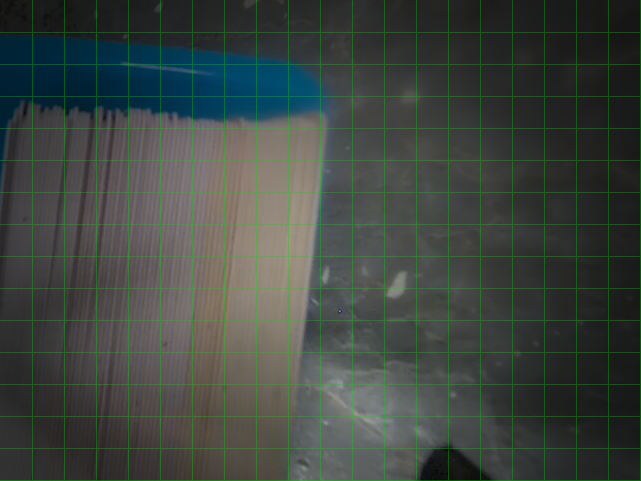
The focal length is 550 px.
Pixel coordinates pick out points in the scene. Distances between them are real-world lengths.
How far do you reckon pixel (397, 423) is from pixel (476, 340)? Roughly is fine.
28mm
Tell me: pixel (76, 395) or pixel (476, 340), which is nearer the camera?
Pixel (76, 395)
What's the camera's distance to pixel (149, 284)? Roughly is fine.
105mm
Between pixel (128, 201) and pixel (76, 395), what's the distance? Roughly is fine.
38mm
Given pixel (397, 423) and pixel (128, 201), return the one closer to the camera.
Pixel (128, 201)
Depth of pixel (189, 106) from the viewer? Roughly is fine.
111mm
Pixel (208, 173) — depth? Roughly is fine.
103mm
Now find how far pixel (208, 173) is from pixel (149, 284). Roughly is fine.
23mm
